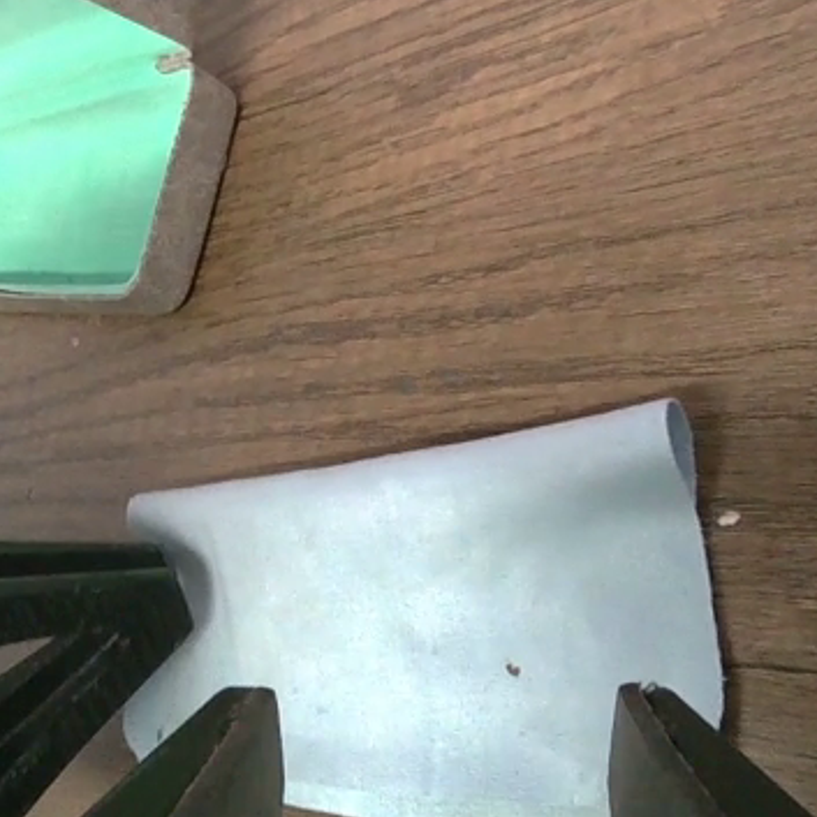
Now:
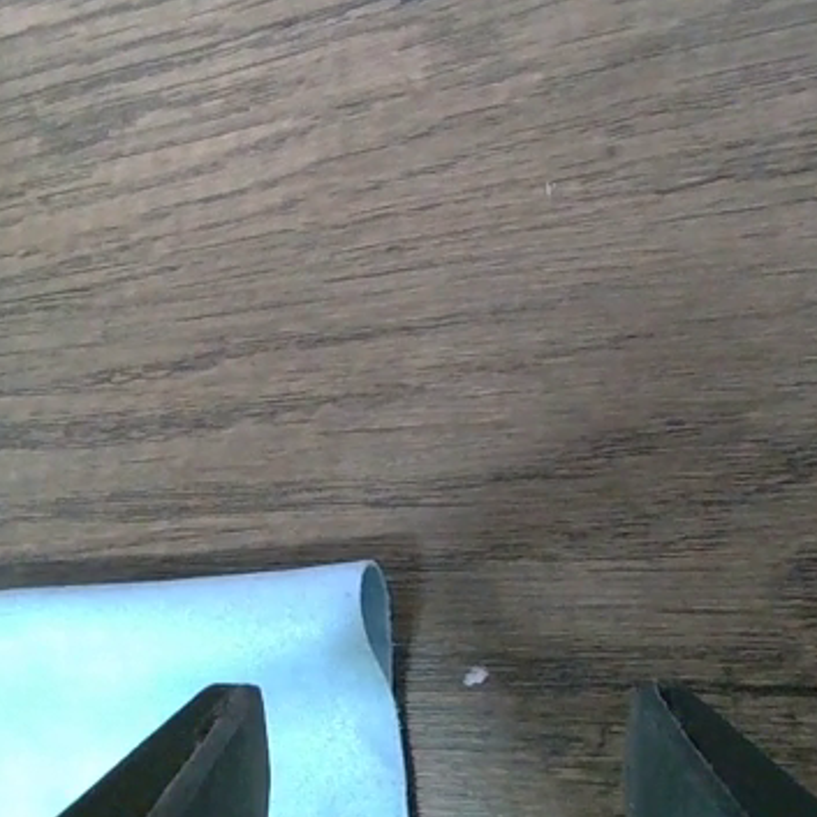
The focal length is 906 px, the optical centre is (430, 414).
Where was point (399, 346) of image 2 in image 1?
[681, 242]
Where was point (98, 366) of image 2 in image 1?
[428, 272]
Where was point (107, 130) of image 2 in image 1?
[449, 85]
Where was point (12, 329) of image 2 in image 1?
[364, 247]
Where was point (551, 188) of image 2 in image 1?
out of view
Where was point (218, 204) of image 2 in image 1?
[535, 137]
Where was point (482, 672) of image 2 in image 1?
[735, 515]
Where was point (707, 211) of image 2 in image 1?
out of view
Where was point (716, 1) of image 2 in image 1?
out of view
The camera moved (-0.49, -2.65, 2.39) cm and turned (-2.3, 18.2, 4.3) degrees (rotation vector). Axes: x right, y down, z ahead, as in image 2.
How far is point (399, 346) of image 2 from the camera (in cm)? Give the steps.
Match in image 1: (681, 242)
Lens distortion: small
Corrected for the turn = (681, 242) rotated by (2.3, -18.2, -4.3) degrees = (374, 203)
Parallax in y = 203 − 346 = -143 px
Pixels from centre = 203 − 414 = -211 px
Depth = (focal length × move down − pixels from centre × move ahead) / parallax = (906 × (-2.65) − (-211) × 2.39) / (-143) = (-2400.9 − (-504.29)) / (-143) = -1896.61 / (-143) = 13.3 cm
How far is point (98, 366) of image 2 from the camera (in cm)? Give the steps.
Match in image 1: (428, 272)
Lens distortion: small
Corrected for the turn = (428, 272) rotated by (2.3, -18.2, -4.3) degrees = (116, 237)
Parallax in y = 237 − 366 = -129 px
Pixels from centre = 237 − 414 = -177 px
Depth = (focal length × move down − pixels from centre × move ahead) / parallax = (906 × (-2.65) − (-177) × 2.39) / (-129) = (-2400.9 − (-423.03)) / (-129) = -1977.87 / (-129) = 15.3 cm
